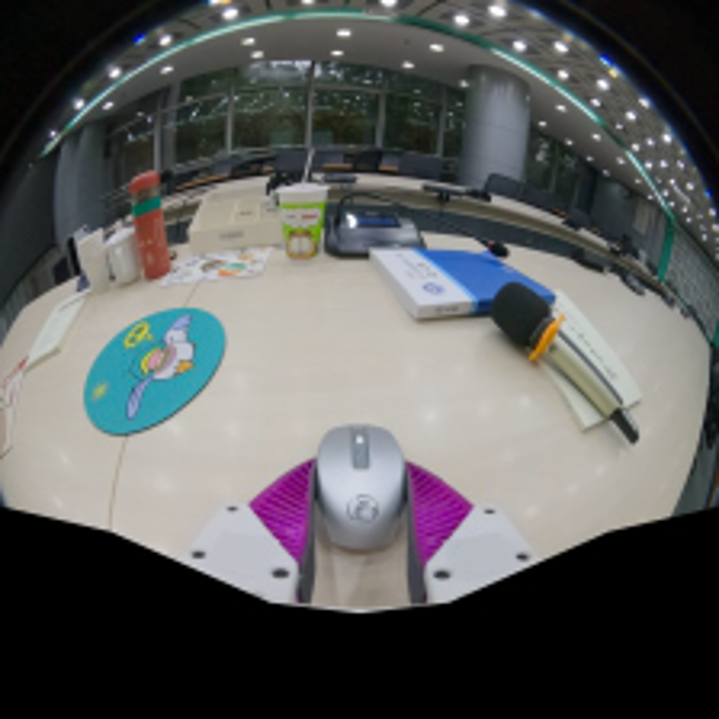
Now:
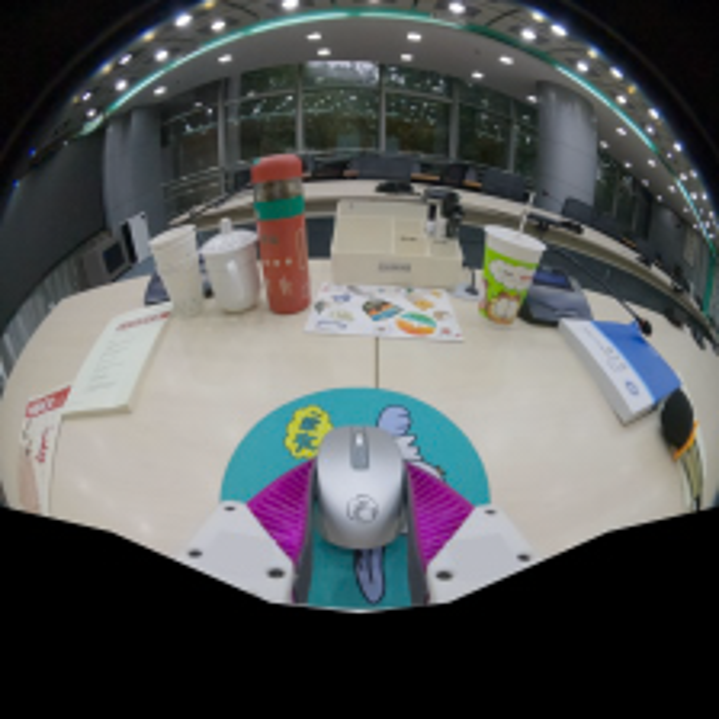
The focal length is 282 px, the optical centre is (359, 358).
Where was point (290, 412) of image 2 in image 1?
[131, 327]
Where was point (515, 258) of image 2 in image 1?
[293, 203]
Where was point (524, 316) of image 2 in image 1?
[332, 252]
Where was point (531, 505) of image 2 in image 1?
[255, 369]
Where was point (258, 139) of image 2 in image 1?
[194, 142]
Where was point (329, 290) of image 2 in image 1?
[186, 260]
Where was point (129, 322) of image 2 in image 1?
[66, 305]
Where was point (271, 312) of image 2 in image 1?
[146, 280]
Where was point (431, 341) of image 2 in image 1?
[235, 278]
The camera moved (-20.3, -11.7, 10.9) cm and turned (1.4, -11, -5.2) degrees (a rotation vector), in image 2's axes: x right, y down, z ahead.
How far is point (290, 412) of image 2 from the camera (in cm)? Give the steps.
In image 1: (131, 327)
Lens distortion: too large to triangulate
Depth by eye ≈ 26.2 cm
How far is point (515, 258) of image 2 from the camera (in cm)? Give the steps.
In image 1: (293, 203)
Lens distortion: too large to triangulate
Depth by eye ≈ 30.2 cm
